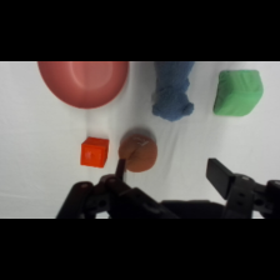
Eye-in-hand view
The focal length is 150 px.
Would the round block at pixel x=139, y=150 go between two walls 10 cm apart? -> yes
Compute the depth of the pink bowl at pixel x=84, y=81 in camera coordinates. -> Maybe 34.7 cm.
